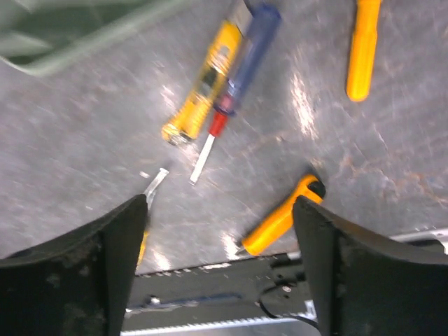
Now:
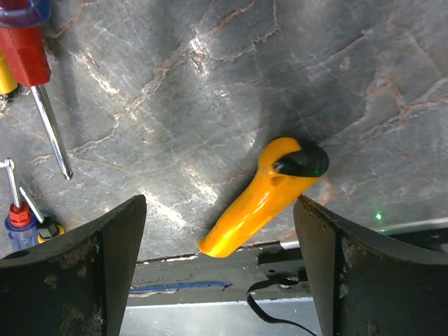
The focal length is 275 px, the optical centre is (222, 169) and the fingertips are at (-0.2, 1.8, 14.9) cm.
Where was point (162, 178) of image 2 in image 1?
[236, 195]
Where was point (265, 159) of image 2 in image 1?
[304, 181]
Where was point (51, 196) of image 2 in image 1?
[159, 200]
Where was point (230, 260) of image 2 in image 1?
[251, 268]
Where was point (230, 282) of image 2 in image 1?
[244, 293]
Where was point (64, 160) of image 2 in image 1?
[198, 174]
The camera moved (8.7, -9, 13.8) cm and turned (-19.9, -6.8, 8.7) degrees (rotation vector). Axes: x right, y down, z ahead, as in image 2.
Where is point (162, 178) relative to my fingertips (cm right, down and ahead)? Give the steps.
Match in image 1: (236, 195)
Lens distortion: small
Corrected for the turn = (236, 195) rotated by (19.9, 6.8, -8.7) degrees = (267, 93)
Shift in x = 267 - 162 = 105 px
Pixels from centre = 267 - 222 = 45 px
Depth = (focal length * move right - pixels from centre * move ahead) / shift = (275 * 8.7 - 45 * 13.8) / 105 = (2392.5 - 621) / 105 = 1771.5 / 105 = 16.9 cm
Right of the camera = (x - centre x) * depth / focal length = (162 - 222) * 16.9 / 275 = -3.7 cm
Down from the camera = (y - centre y) * depth / focal length = (178 - 169) * 16.9 / 275 = 0.6 cm
From the fingertips = (right, down, depth) - fingertips = (-3.7, 0.6, 16.9) - (-0.2, 1.8, 14.9) = (-3.5, -1.2, 2.0) cm
Would the fingertips close on that exact spot? no
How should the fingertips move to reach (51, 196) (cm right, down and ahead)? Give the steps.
Match in image 1: (159, 200)
Lens distortion: small
Corrected for the turn = (159, 200) rotated by (19.9, 6.8, -8.7) degrees = (190, 111)
Shift in x = 190 - 51 = 139 px
Pixels from centre = 190 - 222 = -32 px
Depth = (focal length * move right - pixels from centre * move ahead) / shift = (275 * 8.7 - (-32) * 13.8) / 139 = (2392.5 - (-441.6)) / 139 = 2834.1 / 139 = 20.4 cm
Right of the camera ≈ -12.9 cm
Down from the camera ≈ 2.0 cm
From the fingertips = (right, down, depth) - fingertips = (-12.9, 2.0, 20.4) - (-0.2, 1.8, 14.9) = (-12.7, 0.2, 5.5) cm
Would the fingertips close on that exact spot? no
